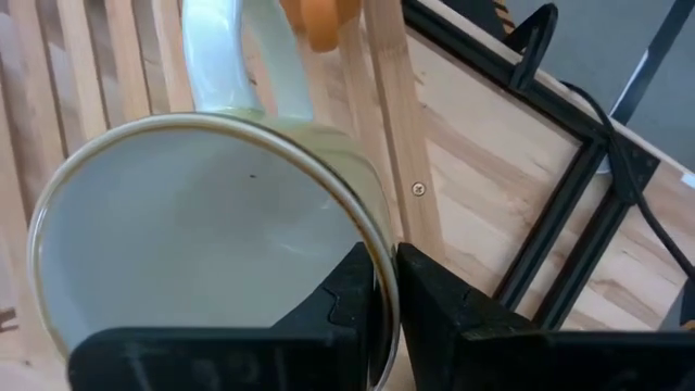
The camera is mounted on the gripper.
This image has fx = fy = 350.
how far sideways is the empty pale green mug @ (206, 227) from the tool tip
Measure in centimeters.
left 6.3 centimeters
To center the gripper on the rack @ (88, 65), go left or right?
left
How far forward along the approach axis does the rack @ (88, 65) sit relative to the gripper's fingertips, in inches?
5.3 inches
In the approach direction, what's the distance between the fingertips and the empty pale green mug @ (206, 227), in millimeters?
18 millimeters
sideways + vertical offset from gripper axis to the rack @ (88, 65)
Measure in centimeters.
left 17.5 centimeters, then up 5.7 centimeters
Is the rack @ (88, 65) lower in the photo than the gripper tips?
no
